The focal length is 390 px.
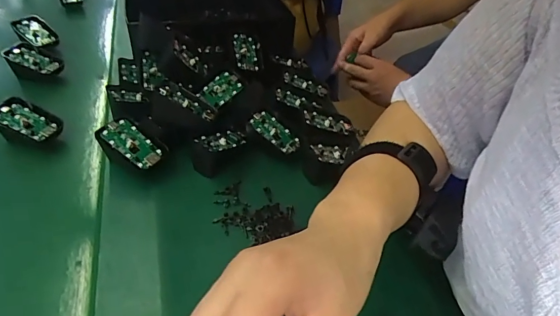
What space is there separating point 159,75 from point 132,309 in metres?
0.282

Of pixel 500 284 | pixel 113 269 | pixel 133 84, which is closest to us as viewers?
pixel 500 284

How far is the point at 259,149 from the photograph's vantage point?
1.425 ft

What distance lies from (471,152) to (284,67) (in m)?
0.296

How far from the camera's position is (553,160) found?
0.560 ft

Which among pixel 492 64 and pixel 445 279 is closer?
pixel 492 64

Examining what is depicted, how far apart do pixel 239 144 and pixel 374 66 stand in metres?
0.427

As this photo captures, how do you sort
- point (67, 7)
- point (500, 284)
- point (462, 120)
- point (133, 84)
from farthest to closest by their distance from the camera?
point (67, 7), point (133, 84), point (462, 120), point (500, 284)

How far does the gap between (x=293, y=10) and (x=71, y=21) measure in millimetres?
561

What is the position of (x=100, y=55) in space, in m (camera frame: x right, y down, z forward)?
(-0.291, -0.166, 0.633)

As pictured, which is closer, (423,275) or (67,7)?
(423,275)

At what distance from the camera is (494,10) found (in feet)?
0.810

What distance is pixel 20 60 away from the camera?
52.2 cm

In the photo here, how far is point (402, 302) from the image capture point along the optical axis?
0.303 meters

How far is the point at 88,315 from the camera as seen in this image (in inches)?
12.06

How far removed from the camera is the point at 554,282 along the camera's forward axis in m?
0.163

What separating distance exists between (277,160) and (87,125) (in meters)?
0.243

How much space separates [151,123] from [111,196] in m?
0.086

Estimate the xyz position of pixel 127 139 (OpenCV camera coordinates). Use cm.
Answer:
(-15.8, -2.0, 40.4)

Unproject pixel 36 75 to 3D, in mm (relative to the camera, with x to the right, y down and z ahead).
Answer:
(-331, -112, 534)

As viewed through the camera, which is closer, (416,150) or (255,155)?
(416,150)

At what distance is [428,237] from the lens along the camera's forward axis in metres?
0.286

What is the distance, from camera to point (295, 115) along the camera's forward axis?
0.470 metres
